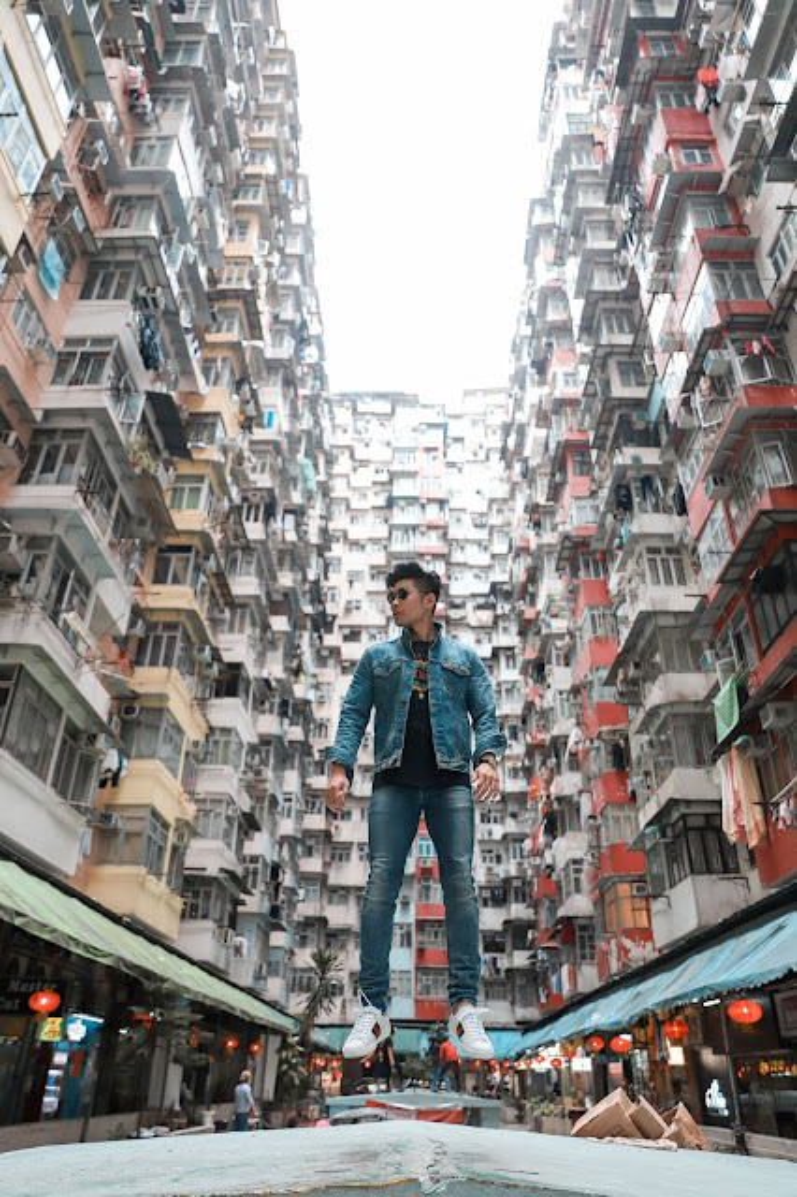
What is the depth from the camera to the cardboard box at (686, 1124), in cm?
472.7
